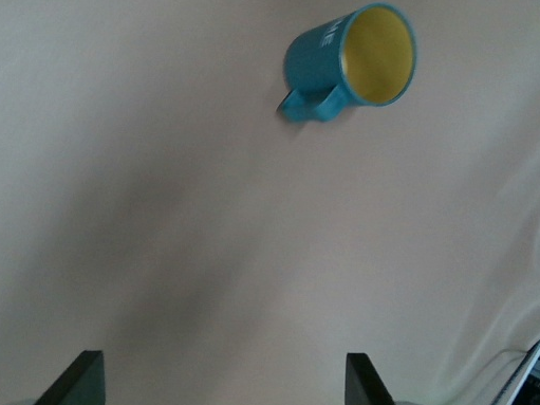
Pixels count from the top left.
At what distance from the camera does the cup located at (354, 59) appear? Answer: About 400 millimetres
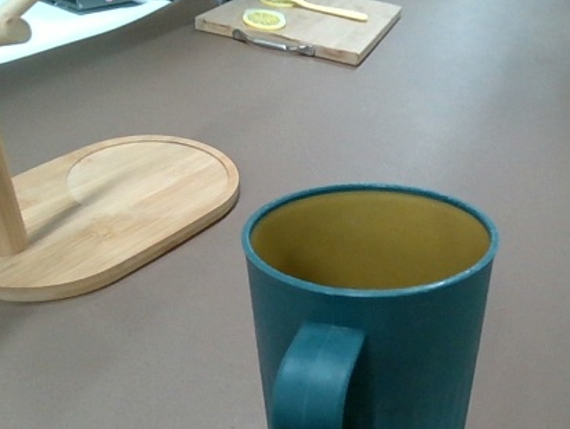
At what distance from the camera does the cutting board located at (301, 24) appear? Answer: About 808 millimetres
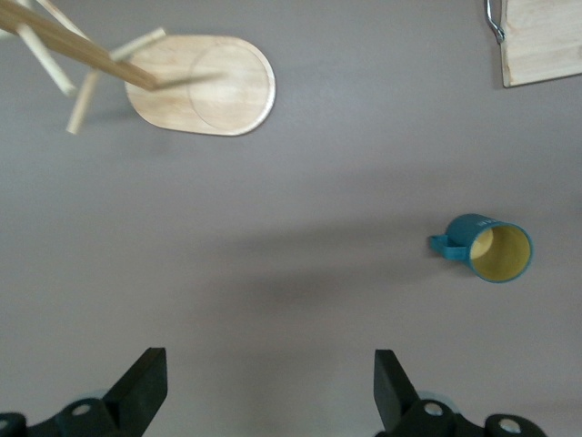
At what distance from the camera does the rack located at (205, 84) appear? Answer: About 506 millimetres
